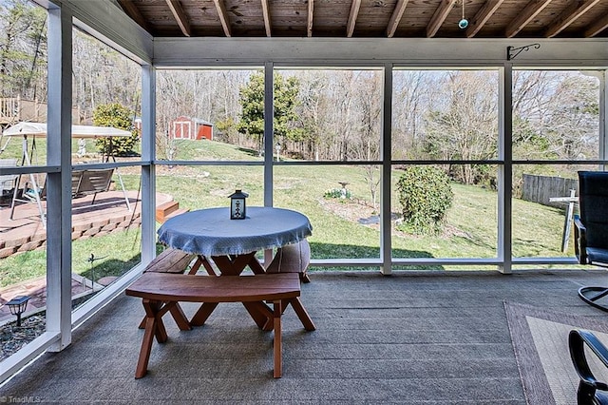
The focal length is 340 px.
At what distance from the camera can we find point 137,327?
2.67 meters

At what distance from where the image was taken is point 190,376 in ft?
6.81

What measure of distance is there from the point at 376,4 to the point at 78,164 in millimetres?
3150

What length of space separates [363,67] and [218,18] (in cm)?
167

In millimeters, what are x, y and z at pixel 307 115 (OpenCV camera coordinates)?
(39, -1020, 4039)

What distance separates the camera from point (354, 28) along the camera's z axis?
3797 millimetres

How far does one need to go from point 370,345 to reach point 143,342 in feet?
4.89

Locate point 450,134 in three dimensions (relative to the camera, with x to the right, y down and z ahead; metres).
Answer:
(1.72, -0.80, 4.04)

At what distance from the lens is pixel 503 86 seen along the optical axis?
393 centimetres

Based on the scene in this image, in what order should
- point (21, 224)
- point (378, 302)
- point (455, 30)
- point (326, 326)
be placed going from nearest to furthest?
point (21, 224), point (326, 326), point (378, 302), point (455, 30)

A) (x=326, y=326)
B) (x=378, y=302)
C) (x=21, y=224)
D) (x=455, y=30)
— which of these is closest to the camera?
(x=21, y=224)

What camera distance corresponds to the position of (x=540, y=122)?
404 centimetres

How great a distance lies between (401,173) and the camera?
4047 millimetres

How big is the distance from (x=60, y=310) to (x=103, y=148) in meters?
1.49

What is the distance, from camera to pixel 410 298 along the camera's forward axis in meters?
3.29

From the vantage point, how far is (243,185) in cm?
411

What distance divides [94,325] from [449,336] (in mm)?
2733

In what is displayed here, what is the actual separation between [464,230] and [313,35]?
9.44ft

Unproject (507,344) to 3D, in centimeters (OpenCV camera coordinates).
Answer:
(144, 100, 243)

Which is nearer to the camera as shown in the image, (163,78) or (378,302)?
(378,302)

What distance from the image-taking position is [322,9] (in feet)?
11.9

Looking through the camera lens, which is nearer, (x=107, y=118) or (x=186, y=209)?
(x=107, y=118)

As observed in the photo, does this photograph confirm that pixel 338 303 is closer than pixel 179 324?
No
